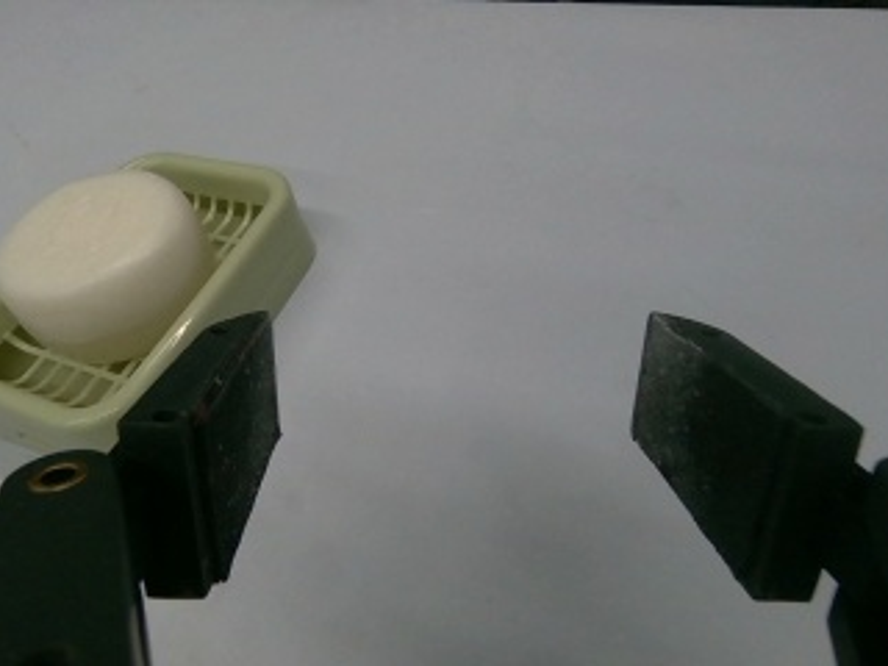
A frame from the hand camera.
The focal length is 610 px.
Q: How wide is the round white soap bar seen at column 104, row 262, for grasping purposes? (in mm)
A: ~63 mm
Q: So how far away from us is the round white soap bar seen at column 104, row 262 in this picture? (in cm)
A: ~18.3 cm
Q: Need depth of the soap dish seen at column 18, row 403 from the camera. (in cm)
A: ~17.6 cm
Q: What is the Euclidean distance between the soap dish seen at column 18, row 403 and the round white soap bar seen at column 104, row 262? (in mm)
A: ~48 mm
